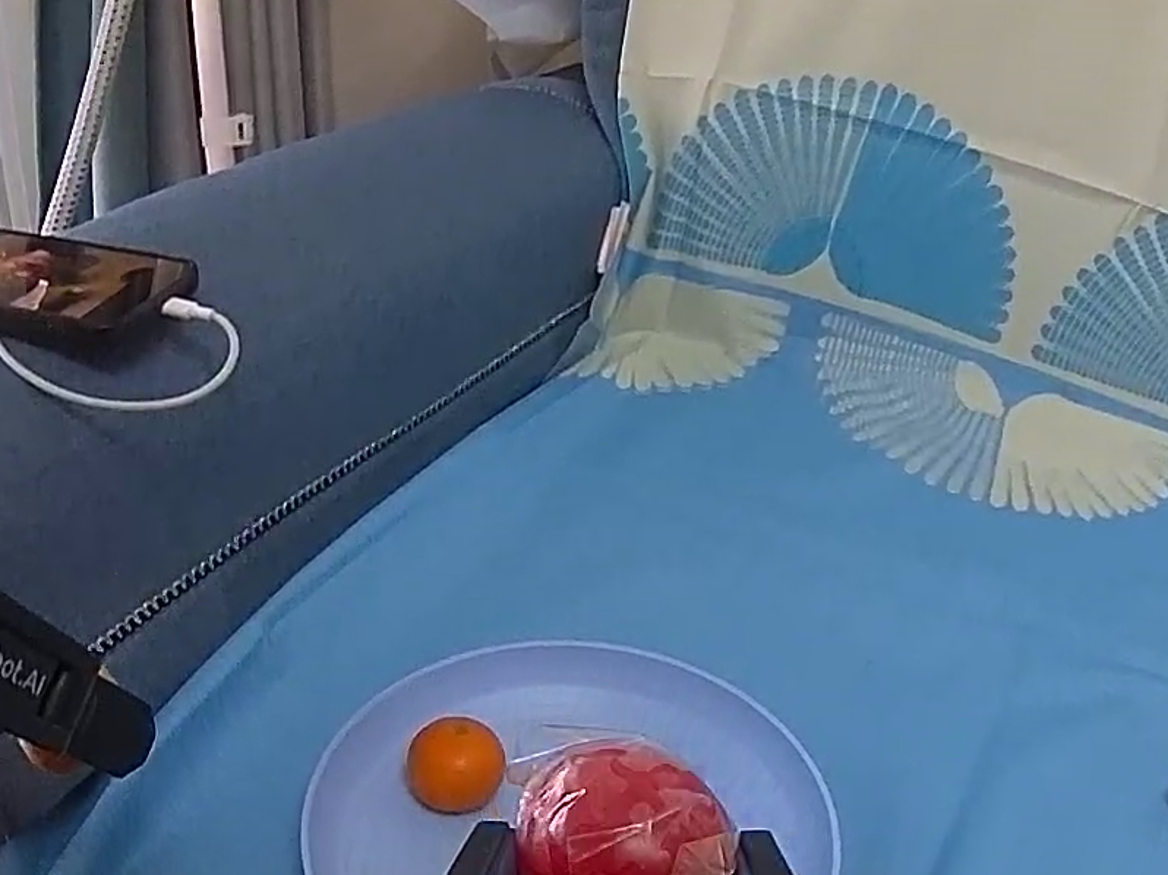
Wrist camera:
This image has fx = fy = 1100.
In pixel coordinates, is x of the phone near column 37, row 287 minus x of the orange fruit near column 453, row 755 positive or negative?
Negative

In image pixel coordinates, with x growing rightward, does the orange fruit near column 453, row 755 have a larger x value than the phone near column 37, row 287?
Yes

